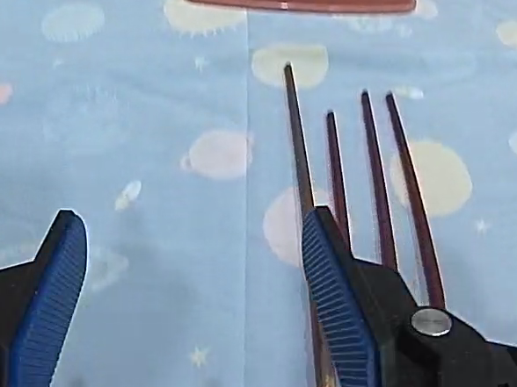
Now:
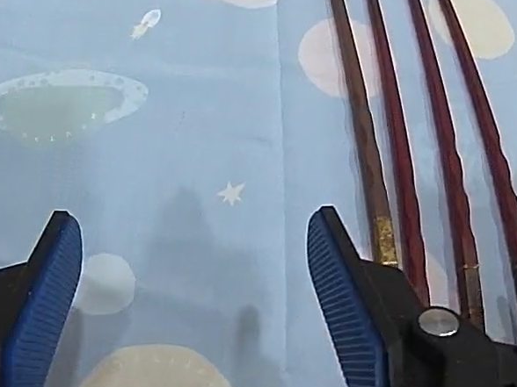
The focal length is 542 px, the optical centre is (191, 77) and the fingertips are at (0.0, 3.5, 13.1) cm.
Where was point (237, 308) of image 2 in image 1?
out of view
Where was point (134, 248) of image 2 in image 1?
out of view
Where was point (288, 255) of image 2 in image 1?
out of view
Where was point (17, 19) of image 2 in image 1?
[13, 186]
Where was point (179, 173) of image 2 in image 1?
[155, 337]
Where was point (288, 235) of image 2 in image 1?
out of view
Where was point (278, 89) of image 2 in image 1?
[243, 260]
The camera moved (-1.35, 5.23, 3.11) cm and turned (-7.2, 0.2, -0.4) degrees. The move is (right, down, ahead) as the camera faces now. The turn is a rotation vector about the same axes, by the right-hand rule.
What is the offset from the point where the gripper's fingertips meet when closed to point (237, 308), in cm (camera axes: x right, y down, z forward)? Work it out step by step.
In image 1: out of view, so can't triangulate
Depth: about 17.4 cm
Right of the camera: about 1.6 cm
Down from the camera: about 8.0 cm
Offset = (right, down, depth) - fingertips = (1.6, 8.0, 17.4) - (0.0, 3.5, 13.1) = (1.6, 4.5, 4.3) cm
If I closed now, would that point be between the fingertips? no
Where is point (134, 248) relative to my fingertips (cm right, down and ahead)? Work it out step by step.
In image 1: out of view, so can't triangulate
Depth: about 18.7 cm
Right of the camera: about -2.1 cm
Down from the camera: about 6.2 cm
Offset = (right, down, depth) - fingertips = (-2.1, 6.2, 18.7) - (0.0, 3.5, 13.1) = (-2.1, 2.7, 5.6) cm
If I closed now, would that point be between the fingertips? no
